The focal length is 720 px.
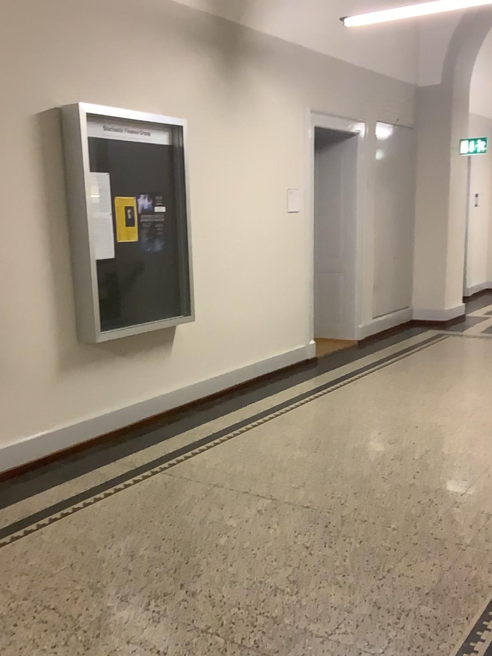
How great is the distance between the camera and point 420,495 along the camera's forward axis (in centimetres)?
388

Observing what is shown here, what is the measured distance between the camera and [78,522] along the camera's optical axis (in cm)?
357

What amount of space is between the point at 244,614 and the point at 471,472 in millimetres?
2007

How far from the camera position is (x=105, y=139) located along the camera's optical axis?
193 inches

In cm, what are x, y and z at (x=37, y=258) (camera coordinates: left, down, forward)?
(129, -43, 443)

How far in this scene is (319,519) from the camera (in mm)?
3595

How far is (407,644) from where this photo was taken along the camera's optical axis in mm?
2511

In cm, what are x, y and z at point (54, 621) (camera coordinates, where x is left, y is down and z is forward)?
(73, 111, 268)

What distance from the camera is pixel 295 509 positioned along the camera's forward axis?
12.2 feet

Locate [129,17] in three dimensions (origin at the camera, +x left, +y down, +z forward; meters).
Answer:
(0.80, -2.11, 4.96)

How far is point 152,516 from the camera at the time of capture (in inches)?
144

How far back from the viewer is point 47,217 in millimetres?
4458

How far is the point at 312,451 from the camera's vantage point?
15.2ft
